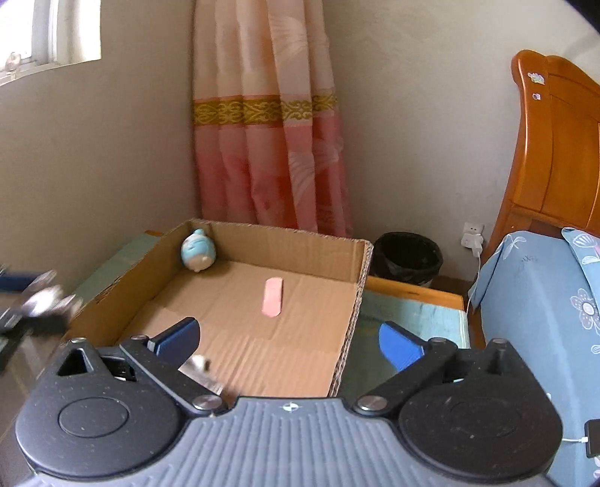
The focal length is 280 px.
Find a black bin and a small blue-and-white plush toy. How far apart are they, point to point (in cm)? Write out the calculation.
Black bin: pixel (407, 257), depth ≈ 102.2 cm
Small blue-and-white plush toy: pixel (199, 253), depth ≈ 34.9 cm
Difference in the image plane ≈ 56.9 cm
Depth difference = 102.2 - 34.9 = 67.3 cm
Straight-line distance = √(difference in the image plane² + depth difference²) = √(56.9² + 67.3²) = 88.1 cm
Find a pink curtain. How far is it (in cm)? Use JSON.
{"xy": [270, 131], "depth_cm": 58.7}
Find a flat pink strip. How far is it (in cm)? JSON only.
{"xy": [273, 297], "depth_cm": 33.0}
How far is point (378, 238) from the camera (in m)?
1.091
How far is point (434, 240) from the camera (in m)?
1.019
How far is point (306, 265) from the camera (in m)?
0.358
